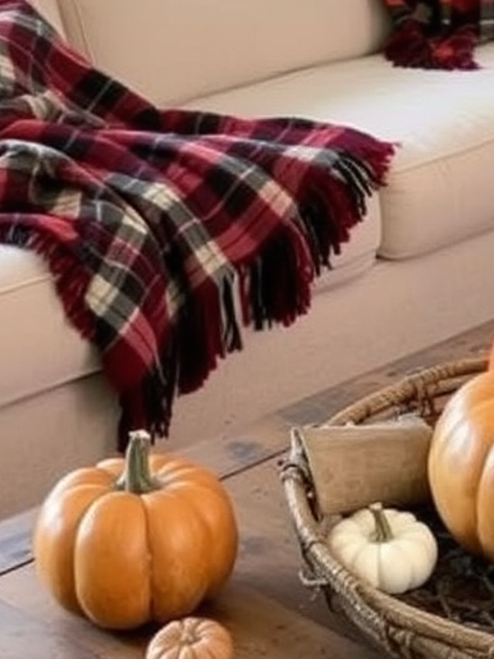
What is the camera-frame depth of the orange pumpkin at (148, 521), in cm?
147.8
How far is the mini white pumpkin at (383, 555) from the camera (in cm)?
147.6
